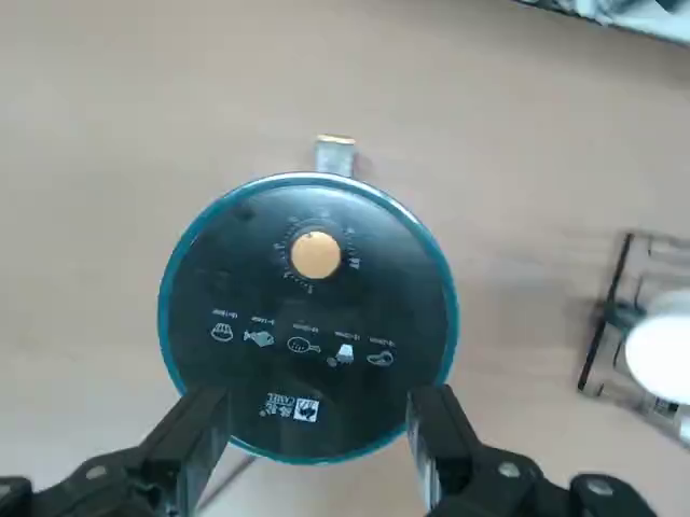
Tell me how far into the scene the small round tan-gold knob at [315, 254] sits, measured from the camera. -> 26.0cm.
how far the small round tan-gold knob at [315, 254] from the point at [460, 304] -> 34.2cm.
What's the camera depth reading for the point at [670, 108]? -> 51.6cm.
